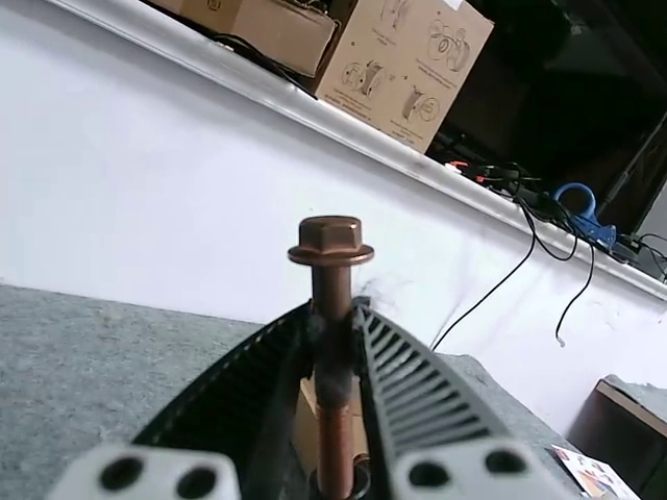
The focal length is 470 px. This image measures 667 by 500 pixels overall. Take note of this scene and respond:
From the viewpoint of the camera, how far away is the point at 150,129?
16.95 inches

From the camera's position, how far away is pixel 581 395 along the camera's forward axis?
1.097 metres

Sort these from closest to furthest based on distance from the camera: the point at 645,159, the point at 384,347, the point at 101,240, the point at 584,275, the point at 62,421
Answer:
the point at 384,347, the point at 62,421, the point at 101,240, the point at 584,275, the point at 645,159

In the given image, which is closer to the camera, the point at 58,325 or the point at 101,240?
the point at 58,325

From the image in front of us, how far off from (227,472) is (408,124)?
1.853ft

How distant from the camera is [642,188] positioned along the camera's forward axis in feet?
3.722

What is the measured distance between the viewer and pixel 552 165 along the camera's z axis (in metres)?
1.133

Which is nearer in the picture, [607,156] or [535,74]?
[535,74]

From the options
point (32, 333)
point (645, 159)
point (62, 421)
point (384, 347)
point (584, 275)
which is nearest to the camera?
point (384, 347)

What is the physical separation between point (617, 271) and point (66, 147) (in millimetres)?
962

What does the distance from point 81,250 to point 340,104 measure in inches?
12.04

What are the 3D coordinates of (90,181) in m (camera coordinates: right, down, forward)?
(-0.218, -0.063, 0.423)

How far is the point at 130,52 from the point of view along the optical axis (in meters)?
0.395

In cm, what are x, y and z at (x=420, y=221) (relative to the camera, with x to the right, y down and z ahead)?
(12.5, -4.4, 67.1)

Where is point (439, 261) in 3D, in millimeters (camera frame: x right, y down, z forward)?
(164, 15, 725)

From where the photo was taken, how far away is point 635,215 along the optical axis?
116.1cm

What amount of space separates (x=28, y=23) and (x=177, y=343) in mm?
279

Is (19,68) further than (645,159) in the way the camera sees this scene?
No

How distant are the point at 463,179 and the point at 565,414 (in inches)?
28.80

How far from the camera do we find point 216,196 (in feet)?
1.620

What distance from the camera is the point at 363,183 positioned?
0.592m

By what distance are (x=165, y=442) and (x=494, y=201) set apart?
2.293 feet

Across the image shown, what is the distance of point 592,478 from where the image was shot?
555mm
